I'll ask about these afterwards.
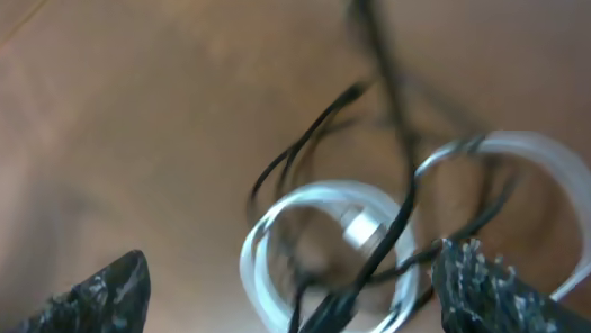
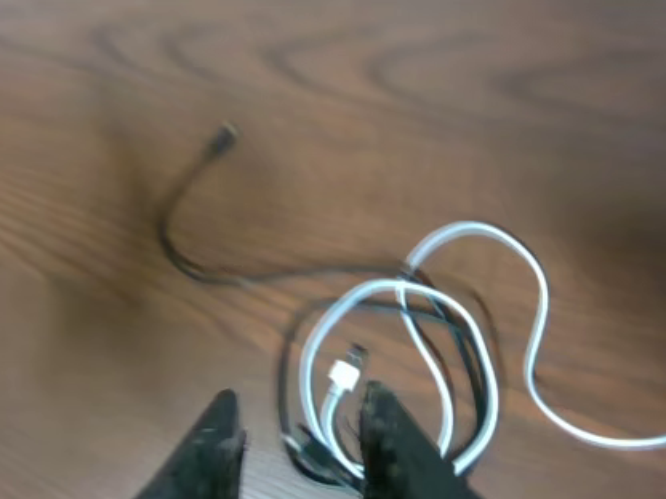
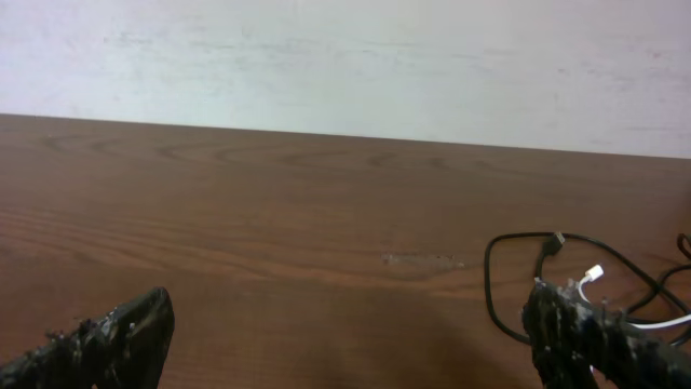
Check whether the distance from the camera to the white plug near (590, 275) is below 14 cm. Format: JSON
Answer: {"result": false}
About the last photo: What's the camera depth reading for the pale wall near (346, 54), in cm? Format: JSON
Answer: {"result_cm": 55.0}
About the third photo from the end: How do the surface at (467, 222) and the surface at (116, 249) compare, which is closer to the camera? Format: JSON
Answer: {"result": "surface at (467, 222)"}
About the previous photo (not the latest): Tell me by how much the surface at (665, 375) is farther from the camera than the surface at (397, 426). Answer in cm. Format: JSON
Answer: {"result_cm": 25.0}
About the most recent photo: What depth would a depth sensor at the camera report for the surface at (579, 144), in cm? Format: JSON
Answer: {"result_cm": 58.5}
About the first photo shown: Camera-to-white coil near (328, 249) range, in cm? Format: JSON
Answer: {"result_cm": 25.4}
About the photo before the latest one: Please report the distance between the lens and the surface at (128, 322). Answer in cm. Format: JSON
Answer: {"result_cm": 40.0}
